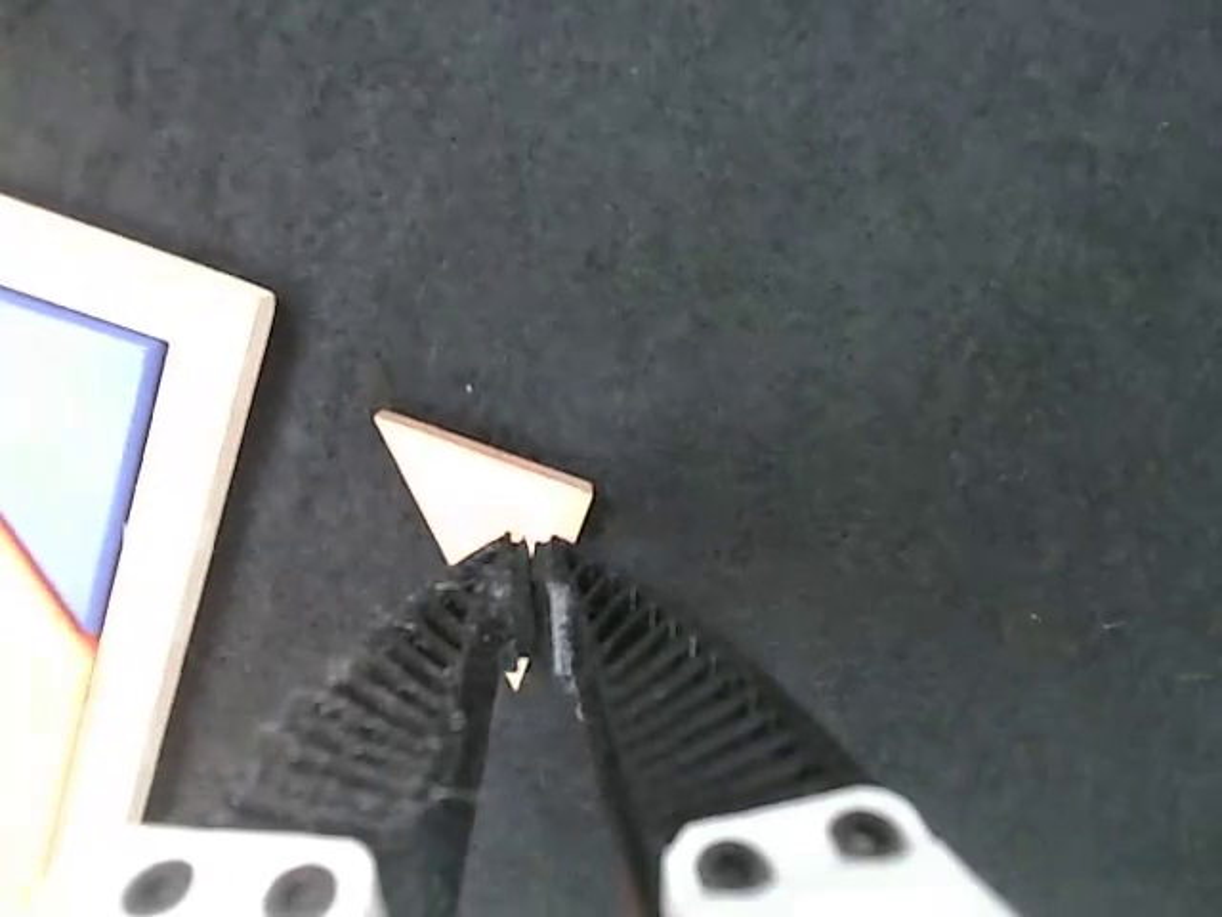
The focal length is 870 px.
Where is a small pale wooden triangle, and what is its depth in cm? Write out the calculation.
Position in the image: (480, 480)
Opposite edges: (446, 560), (487, 445)
Apparent size = √((487 - 446)² + (560 - 445)²) = 122 px
Actual size ≈ 2.0 cm
Distance from the camera = focal length × actual size / apparent size = 870 × 2.0 / 122 = 14.3 cm
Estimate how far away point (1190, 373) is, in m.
0.139
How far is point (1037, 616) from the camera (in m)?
0.148
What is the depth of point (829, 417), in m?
0.137
